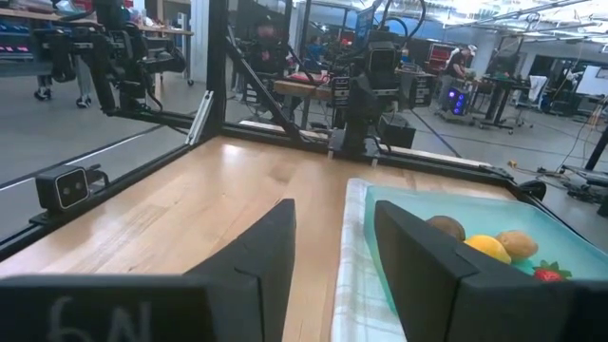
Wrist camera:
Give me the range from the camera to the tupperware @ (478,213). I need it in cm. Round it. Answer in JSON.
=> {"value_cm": 45}
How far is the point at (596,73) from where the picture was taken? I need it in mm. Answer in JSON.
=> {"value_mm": 4169}
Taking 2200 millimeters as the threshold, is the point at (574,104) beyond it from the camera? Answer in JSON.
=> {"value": true}
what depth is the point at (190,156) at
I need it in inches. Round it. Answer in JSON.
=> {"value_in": 25}
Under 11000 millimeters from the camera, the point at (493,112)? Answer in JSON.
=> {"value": true}
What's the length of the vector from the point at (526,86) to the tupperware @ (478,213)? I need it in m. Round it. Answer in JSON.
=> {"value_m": 5.53}
